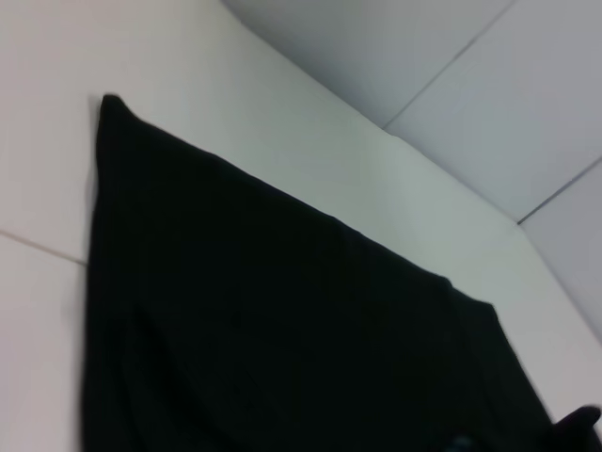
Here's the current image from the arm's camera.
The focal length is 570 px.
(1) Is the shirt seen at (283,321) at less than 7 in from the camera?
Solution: No.
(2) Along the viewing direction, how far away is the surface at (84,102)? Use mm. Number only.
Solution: 427
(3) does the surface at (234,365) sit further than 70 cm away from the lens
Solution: No.
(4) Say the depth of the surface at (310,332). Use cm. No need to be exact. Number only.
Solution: 42
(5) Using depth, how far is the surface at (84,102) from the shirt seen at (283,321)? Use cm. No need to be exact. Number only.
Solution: 22
